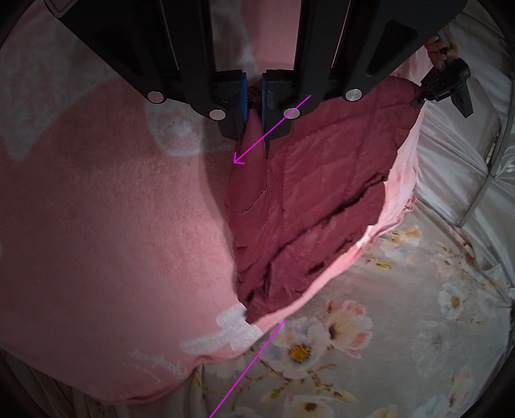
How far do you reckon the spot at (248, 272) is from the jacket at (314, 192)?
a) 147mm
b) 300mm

a) 147mm

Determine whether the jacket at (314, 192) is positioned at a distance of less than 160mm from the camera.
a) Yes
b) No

b) No

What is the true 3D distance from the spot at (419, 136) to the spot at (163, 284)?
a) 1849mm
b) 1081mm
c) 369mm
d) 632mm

b) 1081mm

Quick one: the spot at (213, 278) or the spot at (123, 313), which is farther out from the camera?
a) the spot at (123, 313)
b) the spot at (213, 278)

b) the spot at (213, 278)

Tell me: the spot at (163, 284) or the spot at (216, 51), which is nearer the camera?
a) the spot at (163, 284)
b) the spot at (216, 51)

b) the spot at (216, 51)

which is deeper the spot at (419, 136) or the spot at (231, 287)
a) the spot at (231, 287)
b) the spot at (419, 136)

b) the spot at (419, 136)

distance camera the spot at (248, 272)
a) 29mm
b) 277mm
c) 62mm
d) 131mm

b) 277mm

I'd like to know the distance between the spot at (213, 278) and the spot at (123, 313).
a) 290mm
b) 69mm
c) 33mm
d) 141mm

d) 141mm

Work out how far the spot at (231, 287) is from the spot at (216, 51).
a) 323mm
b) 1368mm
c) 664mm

a) 323mm

